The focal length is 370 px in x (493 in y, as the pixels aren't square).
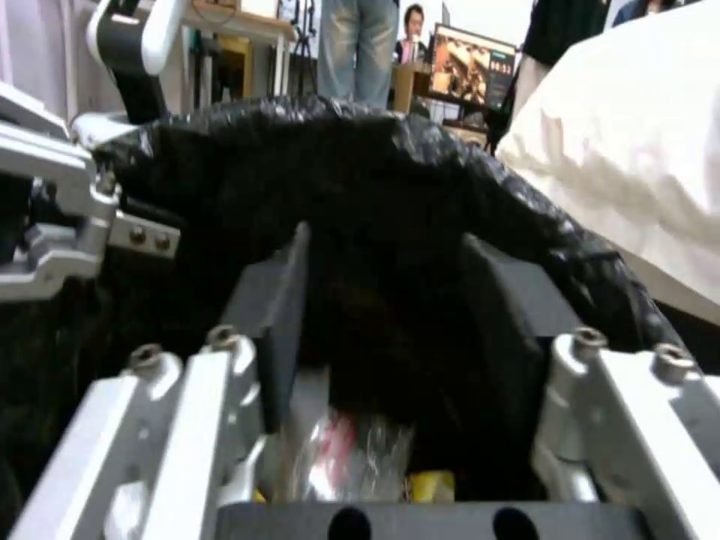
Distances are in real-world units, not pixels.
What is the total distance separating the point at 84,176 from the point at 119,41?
1460 mm

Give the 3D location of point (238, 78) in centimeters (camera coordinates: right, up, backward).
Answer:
(-116.7, 137.4, -342.9)

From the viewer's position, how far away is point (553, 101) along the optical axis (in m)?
0.496

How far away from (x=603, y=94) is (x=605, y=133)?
0.146 feet

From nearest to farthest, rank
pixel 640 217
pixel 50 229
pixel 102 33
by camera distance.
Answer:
pixel 50 229 < pixel 640 217 < pixel 102 33

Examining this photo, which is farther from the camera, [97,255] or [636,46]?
[636,46]

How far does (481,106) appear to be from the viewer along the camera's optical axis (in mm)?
2193

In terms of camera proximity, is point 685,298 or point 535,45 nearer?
point 685,298

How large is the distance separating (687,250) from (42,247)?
439mm

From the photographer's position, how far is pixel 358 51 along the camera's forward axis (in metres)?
1.532

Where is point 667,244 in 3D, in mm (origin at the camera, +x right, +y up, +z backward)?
(277, 18, -326)

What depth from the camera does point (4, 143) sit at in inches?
4.67

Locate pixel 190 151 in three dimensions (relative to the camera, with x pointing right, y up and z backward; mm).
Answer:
(-80, 42, -169)

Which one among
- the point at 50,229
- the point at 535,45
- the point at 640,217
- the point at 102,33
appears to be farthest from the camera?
the point at 535,45

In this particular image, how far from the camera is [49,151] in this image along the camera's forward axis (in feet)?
0.425

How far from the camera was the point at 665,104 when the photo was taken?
1.134 ft

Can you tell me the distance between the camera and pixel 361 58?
1.531 metres

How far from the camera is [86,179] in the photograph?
14.0cm

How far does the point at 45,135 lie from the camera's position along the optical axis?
134 millimetres

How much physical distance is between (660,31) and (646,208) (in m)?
0.161

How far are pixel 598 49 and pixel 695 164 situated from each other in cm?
21.6

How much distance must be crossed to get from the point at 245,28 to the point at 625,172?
1.984 metres
